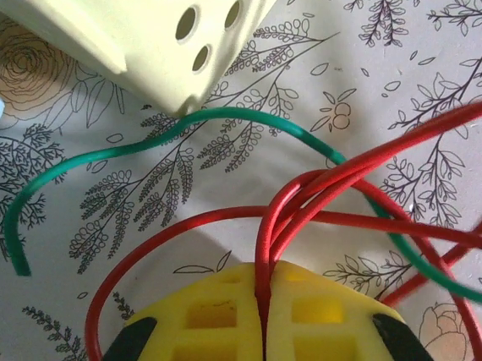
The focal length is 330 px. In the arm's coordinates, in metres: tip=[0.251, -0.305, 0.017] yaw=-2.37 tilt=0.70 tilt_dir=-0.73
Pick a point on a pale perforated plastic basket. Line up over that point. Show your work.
Pale perforated plastic basket: pixel (160, 23)
Spot straight below the gripper: (264, 278)
Error right in the image ≈ -0.016 m
Error up in the image ≈ 0.049 m
Image right, in the arm's axes = (cos(yaw), sin(yaw)) = (cos(-2.37), sin(-2.37)) = (-0.717, -0.697)
Image up, in the arm's axes = (-sin(yaw), cos(yaw)) = (0.697, -0.717)
Move = error right × image right + error up × image up = -0.016 × (-0.717, -0.697) + 0.049 × (0.697, -0.717) = (0.046, -0.024) m
New position = tip + move = (0.251, -0.305) + (0.046, -0.024) = (0.297, -0.329) m
Length of the move = √(0.046² + (-0.024)²) = 0.052 m
Lined up before the move (within 0.02 m)? 0.052 ≥ 0.02, so no
